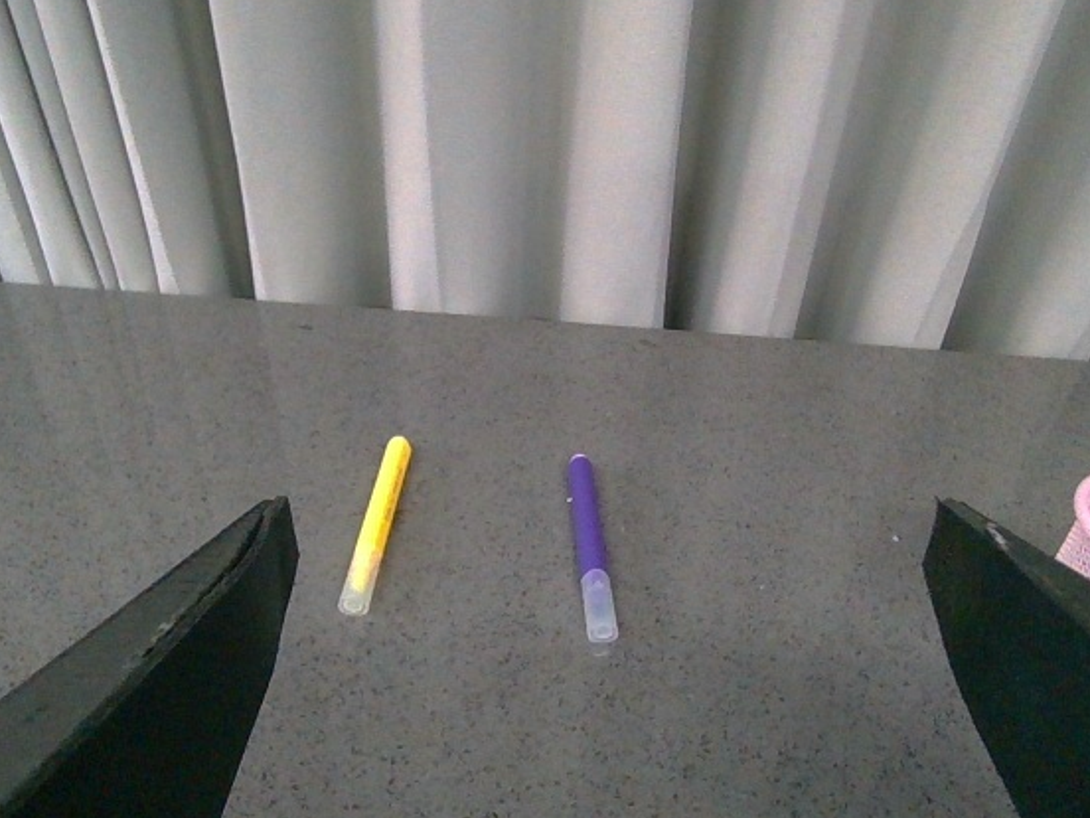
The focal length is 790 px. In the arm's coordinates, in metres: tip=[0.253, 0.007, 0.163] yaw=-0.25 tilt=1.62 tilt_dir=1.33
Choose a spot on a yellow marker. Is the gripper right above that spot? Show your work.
Yellow marker: at (376, 520)
Where the gripper would land: below the image
Offset right in the image ≈ -0.087 m
Offset up in the image ≈ 0.269 m
Image right, in the arm's axes = (cos(yaw), sin(yaw)) = (cos(-0.25), sin(-0.25)) = (0.969, -0.247)
Image up, in the arm's axes = (-sin(yaw), cos(yaw)) = (0.247, 0.969)
Move = offset right * image right + offset up * image up = -0.087 * (0.969, -0.247) + 0.269 * (0.247, 0.969) = (-0.018, 0.282) m
New position = tip + move = (0.253, 0.007) + (-0.018, 0.282) = (0.235, 0.289) m
Distance to move = sqrt((-0.018)^2 + 0.282^2) = 0.283 m
Lined up (within 0.02 m)? 0.283 >= 0.02, so no
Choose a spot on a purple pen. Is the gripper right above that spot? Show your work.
Purple pen: at (587, 540)
Where the gripper would land: below the image
Offset right in the image ≈ 0.030 m
Offset up in the image ≈ 0.263 m
Image right, in the arm's axes = (cos(yaw), sin(yaw)) = (cos(-0.25), sin(-0.25)) = (0.969, -0.247)
Image up, in the arm's axes = (-sin(yaw), cos(yaw)) = (0.247, 0.969)
Move = offset right * image right + offset up * image up = 0.030 * (0.969, -0.247) + 0.263 * (0.247, 0.969) = (0.094, 0.247) m
New position = tip + move = (0.253, 0.007) + (0.094, 0.247) = (0.347, 0.254) m
Distance to move = sqrt(0.094^2 + 0.247^2) = 0.264 m
Lined up (within 0.02 m)? 0.264 >= 0.02, so no
